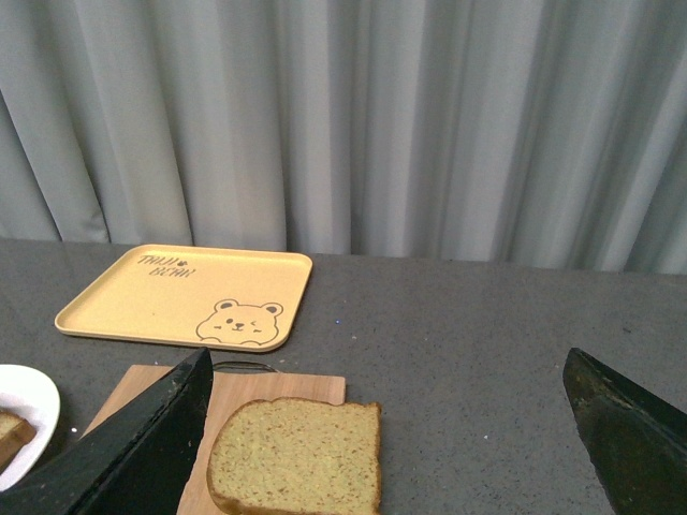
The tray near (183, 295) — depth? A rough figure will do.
61 centimeters
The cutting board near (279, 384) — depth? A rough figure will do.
45 centimeters
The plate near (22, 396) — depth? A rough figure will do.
42 centimeters
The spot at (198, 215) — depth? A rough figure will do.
72 centimeters
